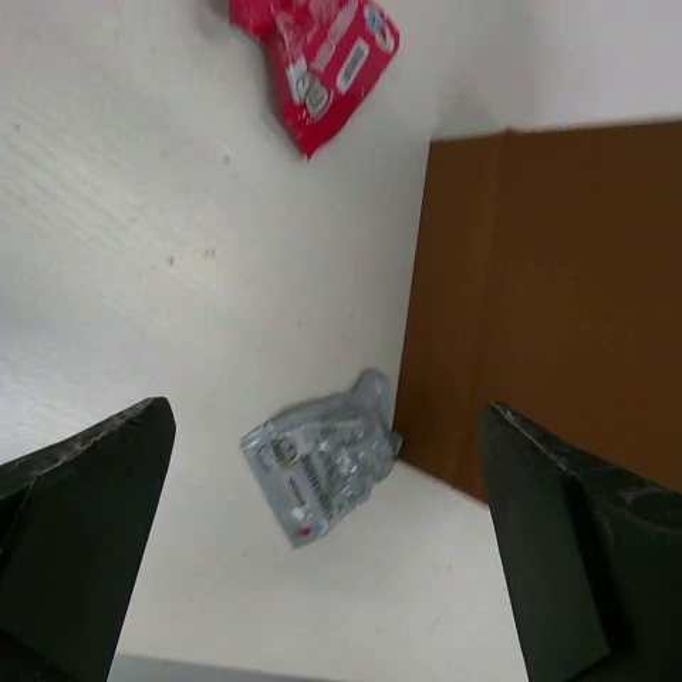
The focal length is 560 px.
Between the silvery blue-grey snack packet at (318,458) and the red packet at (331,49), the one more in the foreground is the red packet.
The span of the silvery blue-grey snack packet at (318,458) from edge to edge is 3.3 in.
